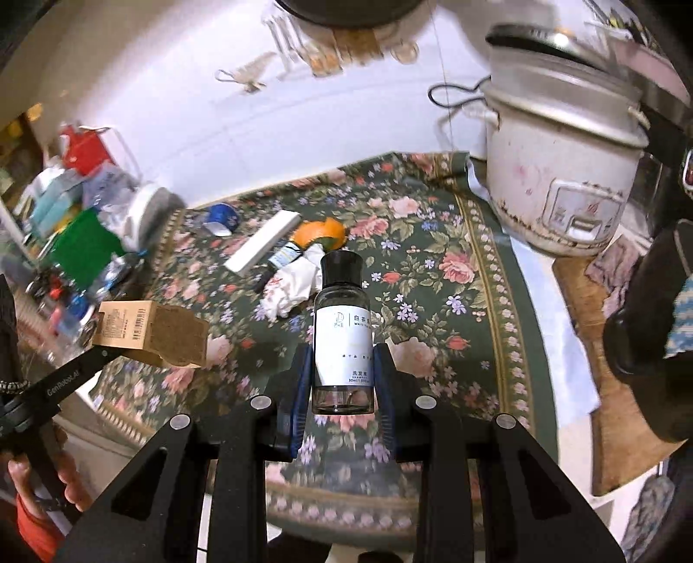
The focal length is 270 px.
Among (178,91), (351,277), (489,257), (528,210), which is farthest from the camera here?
(178,91)

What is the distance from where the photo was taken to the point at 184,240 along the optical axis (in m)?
0.560

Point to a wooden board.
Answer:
(593, 328)

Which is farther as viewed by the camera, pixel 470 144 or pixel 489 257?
pixel 470 144

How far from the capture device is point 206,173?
53.5 cm

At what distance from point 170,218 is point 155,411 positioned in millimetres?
462

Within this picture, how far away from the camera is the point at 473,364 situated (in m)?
0.240

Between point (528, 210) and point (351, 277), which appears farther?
point (528, 210)

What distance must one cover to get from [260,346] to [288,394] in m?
0.264

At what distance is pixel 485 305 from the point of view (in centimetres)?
27.6

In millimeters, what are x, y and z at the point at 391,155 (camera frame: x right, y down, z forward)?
(98, -246, 454)

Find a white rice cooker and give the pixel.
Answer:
[558, 172]

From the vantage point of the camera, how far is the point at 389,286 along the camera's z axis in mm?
332

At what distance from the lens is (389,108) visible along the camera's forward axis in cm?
38.4

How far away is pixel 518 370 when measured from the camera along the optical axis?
0.218 metres

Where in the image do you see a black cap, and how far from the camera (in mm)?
[341, 268], 127 mm

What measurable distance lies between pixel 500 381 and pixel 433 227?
0.243 m

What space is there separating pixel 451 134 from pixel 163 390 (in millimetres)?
646

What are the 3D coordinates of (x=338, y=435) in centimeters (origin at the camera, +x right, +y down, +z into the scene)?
(-0.1, 14.7, 23.2)

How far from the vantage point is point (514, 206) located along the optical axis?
281mm
